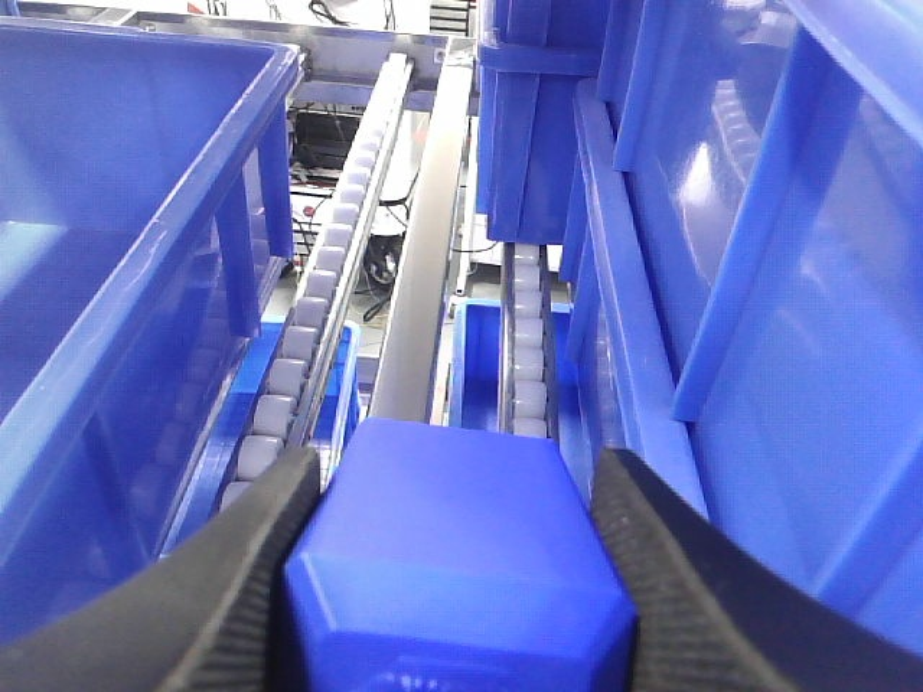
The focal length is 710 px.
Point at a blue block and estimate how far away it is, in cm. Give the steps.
Position in the image: (450, 568)
Opposite edges: (292, 555), (604, 555)
Size in the image = 604 - 292 = 312 px
Actual size ~ 4.0 cm
Depth = focal length * actual size / size in the image = 710 * 4.0 / 312 = 9.1 cm
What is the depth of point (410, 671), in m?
0.075
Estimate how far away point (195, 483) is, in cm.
42.8
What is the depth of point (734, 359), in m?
0.225
